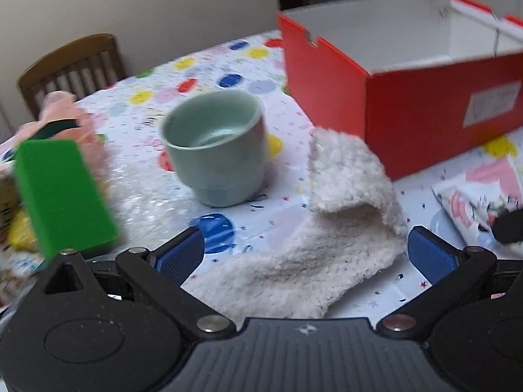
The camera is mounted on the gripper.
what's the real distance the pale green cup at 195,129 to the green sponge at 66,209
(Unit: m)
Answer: ~0.140 metres
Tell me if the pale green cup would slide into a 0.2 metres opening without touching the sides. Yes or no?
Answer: yes
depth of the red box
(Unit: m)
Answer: ~0.209 metres
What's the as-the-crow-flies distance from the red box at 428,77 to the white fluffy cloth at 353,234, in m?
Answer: ~0.120 metres
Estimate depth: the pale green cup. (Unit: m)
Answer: ~0.284 metres
